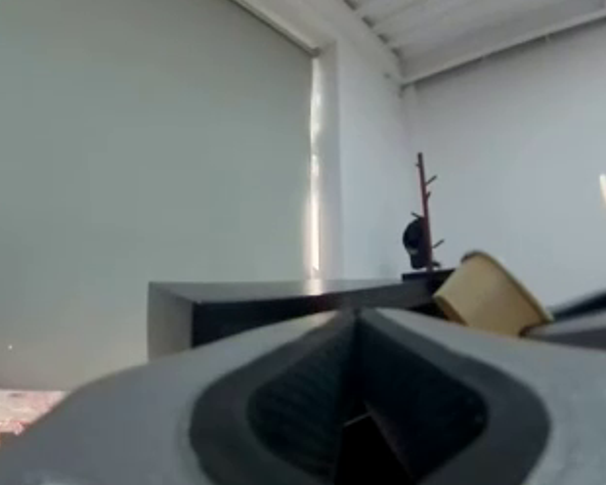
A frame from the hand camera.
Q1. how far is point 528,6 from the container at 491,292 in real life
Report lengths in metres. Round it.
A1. approximately 2.7 meters

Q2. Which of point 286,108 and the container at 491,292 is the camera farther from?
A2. point 286,108

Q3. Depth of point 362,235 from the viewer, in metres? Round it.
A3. approximately 1.7 meters

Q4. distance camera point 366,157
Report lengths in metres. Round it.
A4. approximately 1.8 meters

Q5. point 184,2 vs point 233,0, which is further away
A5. point 233,0

